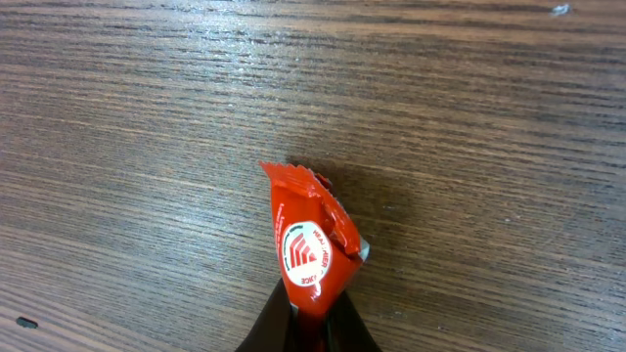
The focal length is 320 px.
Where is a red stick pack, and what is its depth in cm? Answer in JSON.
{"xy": [323, 249], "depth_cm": 7.0}
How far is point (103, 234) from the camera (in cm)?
11.9
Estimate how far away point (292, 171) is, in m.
0.077
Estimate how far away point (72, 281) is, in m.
0.133
